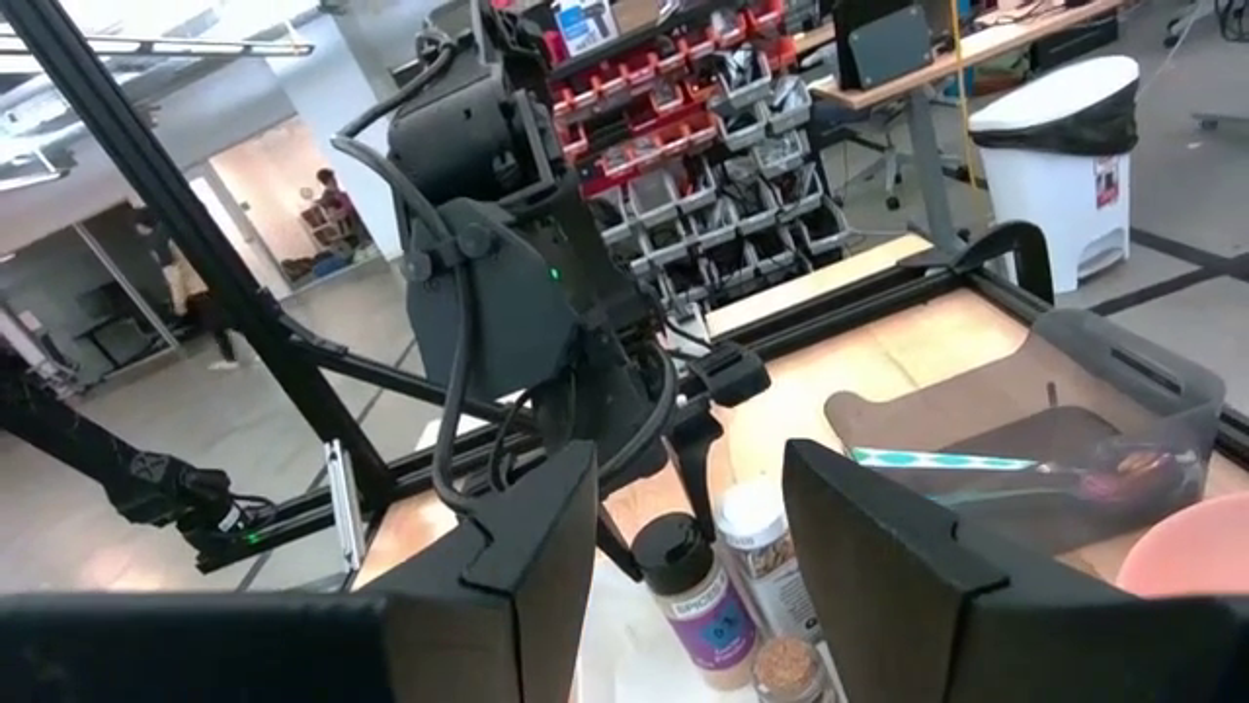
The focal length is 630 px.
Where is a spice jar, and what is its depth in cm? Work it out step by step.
Position in the image: (684, 573)
Endpoints: (670, 620), (730, 584)
Span in the image = sqrt((730 - 670)^2 + (620 - 584)^2) = 70 px
Actual span: about 4.0 cm
Depth = focal length * actual span / span in the image = 630 * 4.0 / 70 = 36.0 cm
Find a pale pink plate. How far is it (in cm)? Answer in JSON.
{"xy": [1185, 559], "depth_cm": 30.1}
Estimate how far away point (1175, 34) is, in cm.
349.9
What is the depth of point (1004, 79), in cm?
331.5
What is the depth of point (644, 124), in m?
2.229
